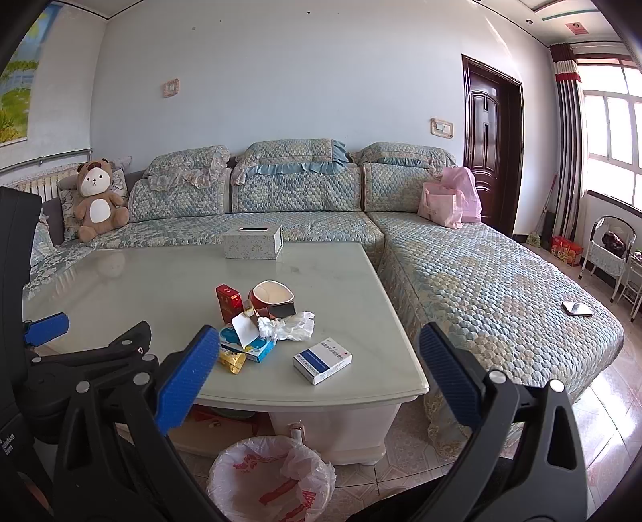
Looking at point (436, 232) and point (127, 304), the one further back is point (436, 232).
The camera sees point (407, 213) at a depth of 1.7 metres.
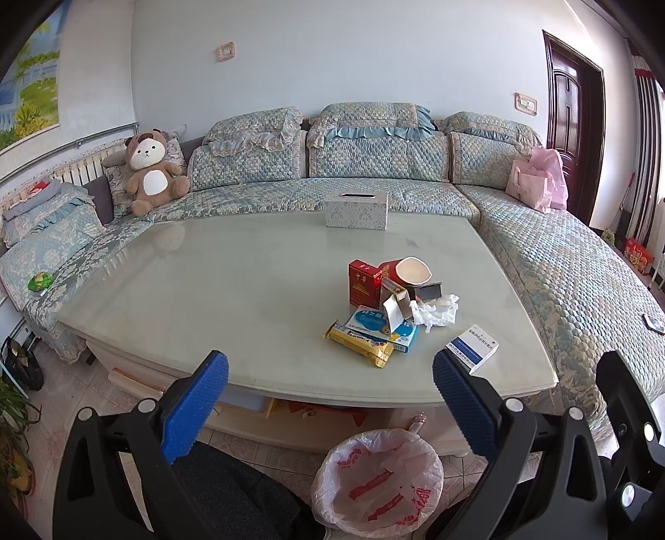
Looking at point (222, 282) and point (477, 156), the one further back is point (477, 156).
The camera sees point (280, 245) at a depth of 0.7 metres.
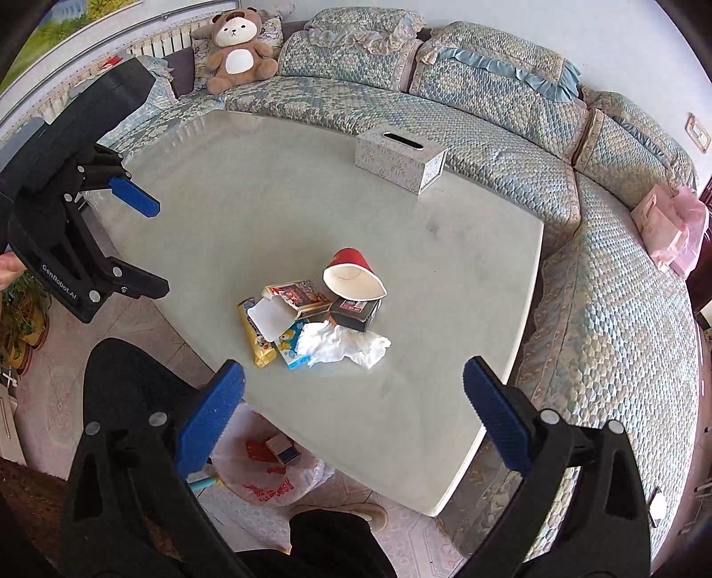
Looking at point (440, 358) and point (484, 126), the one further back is point (484, 126).
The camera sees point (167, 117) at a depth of 1.1 metres.
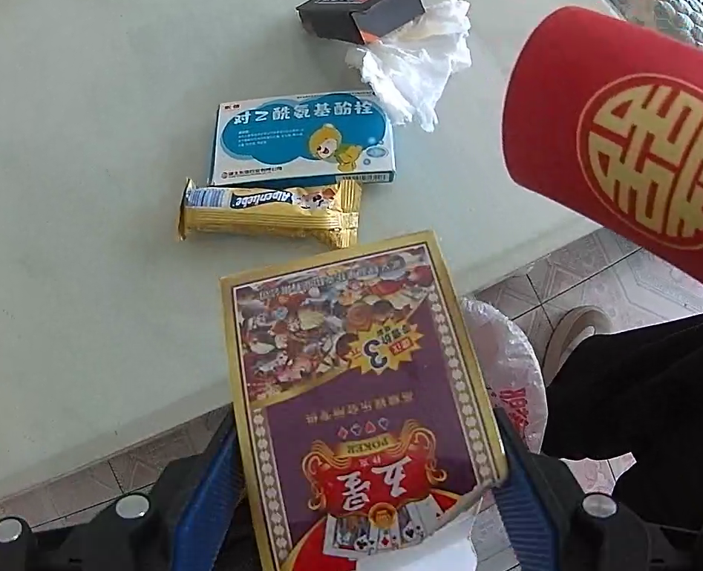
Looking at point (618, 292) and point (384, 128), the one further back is point (618, 292).
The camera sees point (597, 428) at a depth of 0.5 metres.
